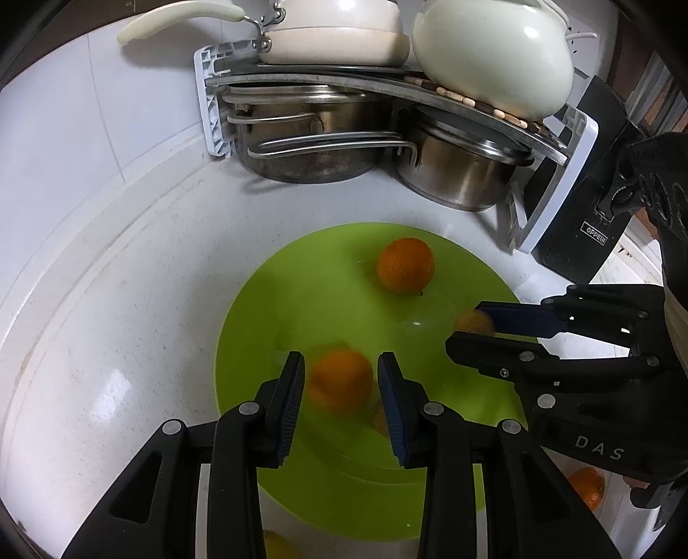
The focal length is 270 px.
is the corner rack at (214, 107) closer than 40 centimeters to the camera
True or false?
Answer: True
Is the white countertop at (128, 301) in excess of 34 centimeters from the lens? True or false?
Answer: False
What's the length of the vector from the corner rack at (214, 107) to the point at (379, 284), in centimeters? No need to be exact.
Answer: 28 centimeters
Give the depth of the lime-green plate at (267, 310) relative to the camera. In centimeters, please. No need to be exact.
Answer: 17 centimeters
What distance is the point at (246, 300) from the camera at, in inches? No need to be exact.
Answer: 6 inches
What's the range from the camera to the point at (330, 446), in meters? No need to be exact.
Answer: 0.13 meters
